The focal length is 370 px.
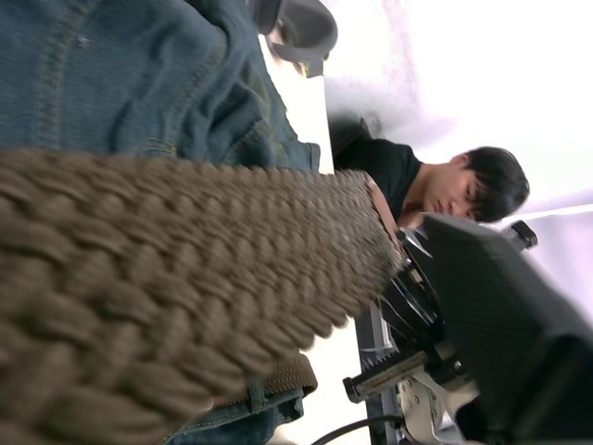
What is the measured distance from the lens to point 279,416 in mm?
269

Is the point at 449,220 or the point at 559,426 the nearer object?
the point at 559,426

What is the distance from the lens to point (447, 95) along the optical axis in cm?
93.0

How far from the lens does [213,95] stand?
27.0 cm

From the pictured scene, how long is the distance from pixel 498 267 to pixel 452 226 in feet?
0.060

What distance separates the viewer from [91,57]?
19.2cm

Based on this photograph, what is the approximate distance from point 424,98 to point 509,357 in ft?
3.216

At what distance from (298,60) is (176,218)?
49.3cm

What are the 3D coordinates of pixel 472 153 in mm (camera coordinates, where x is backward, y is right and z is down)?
(-919, 446, -174)

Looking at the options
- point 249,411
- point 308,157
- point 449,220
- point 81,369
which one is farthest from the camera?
point 308,157

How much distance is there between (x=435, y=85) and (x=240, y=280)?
974 mm

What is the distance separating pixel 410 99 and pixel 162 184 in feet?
3.230

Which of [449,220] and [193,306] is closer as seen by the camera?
[193,306]

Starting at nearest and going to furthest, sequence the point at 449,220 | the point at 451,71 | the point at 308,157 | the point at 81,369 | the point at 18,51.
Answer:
the point at 81,369, the point at 449,220, the point at 18,51, the point at 308,157, the point at 451,71

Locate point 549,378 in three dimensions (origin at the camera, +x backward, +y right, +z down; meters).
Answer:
(-0.064, 0.045, 0.028)

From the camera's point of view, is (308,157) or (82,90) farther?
(308,157)

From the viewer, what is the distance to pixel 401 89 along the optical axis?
2.967 feet

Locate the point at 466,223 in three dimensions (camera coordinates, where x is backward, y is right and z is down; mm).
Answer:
(-92, 43, 1)

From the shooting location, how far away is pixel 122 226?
0.182ft

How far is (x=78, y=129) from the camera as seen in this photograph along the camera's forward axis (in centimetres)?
18.3

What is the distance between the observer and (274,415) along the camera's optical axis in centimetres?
26.2

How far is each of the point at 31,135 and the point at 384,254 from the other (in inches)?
6.55

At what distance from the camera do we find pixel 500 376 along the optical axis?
0.249 feet
